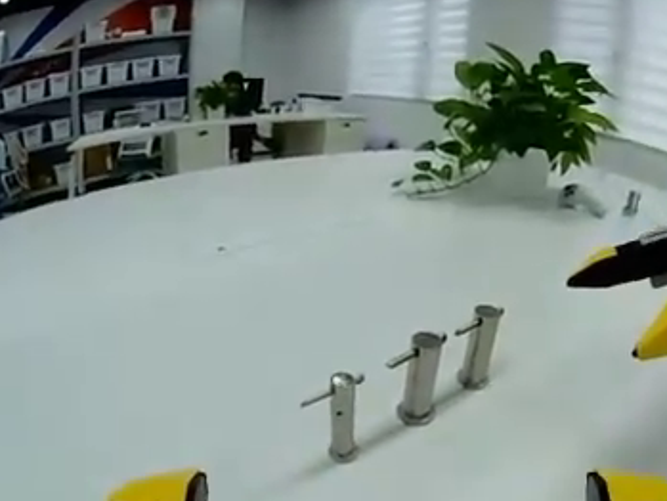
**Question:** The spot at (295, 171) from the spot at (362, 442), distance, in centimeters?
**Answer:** 87.7 cm

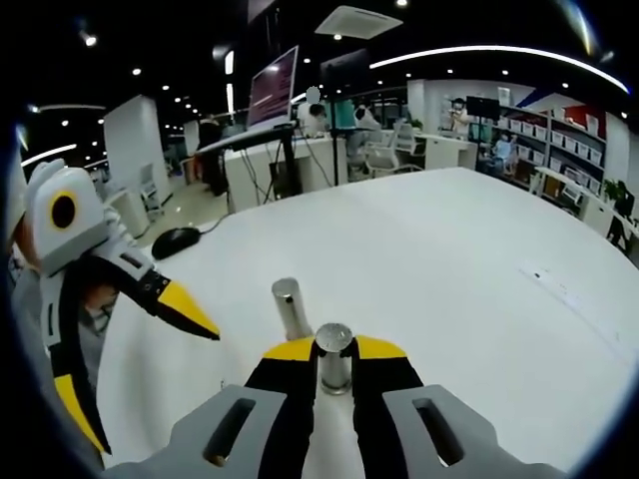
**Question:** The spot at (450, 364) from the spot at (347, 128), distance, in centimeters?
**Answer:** 180.8 cm

